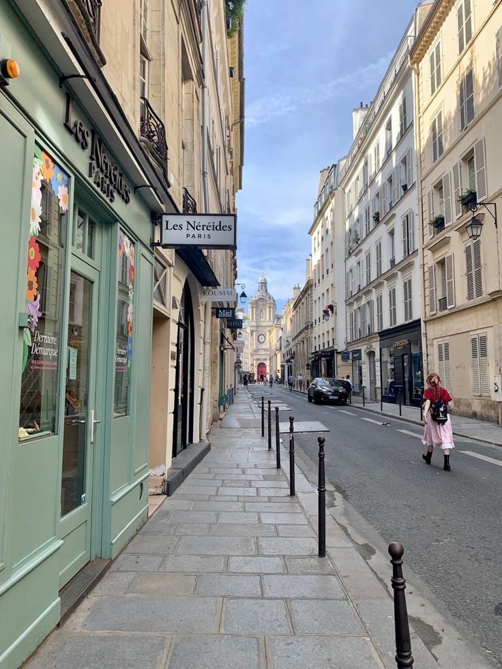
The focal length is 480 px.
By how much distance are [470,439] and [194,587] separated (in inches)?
450

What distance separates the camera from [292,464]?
21.3 ft

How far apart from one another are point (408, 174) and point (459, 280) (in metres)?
8.53

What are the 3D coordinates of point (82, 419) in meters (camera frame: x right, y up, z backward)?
(-1.45, -0.73, -4.14)

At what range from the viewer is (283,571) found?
4.13 m

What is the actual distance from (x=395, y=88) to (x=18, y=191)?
28612mm

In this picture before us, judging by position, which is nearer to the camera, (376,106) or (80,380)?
(80,380)

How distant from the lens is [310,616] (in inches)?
131

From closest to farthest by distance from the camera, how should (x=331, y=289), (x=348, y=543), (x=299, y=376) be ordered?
(x=348, y=543)
(x=331, y=289)
(x=299, y=376)

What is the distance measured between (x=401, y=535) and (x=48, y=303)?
4350 mm

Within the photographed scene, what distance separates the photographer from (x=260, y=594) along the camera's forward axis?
3.67 m

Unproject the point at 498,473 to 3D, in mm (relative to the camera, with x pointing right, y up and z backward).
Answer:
(4334, -2439, -8445)

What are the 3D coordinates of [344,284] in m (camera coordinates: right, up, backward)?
(7.91, 4.23, -40.94)

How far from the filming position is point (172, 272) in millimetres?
7203

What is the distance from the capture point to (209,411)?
45.5 feet

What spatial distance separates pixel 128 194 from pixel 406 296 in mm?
22702

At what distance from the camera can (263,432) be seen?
13414 mm

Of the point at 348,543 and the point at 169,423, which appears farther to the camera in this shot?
the point at 169,423

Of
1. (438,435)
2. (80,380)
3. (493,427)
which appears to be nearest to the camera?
(80,380)

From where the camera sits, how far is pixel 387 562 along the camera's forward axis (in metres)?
4.48

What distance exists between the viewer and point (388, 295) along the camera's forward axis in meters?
28.6

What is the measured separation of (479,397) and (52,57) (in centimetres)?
1772

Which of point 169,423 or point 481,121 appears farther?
point 481,121
